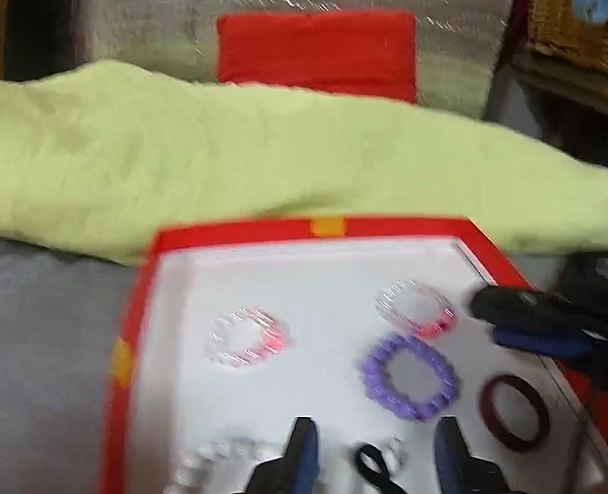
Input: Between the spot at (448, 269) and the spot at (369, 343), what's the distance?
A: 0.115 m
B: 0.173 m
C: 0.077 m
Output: A
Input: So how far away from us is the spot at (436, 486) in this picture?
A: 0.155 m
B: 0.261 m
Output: A
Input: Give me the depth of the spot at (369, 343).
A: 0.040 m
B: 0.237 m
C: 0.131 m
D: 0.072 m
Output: B
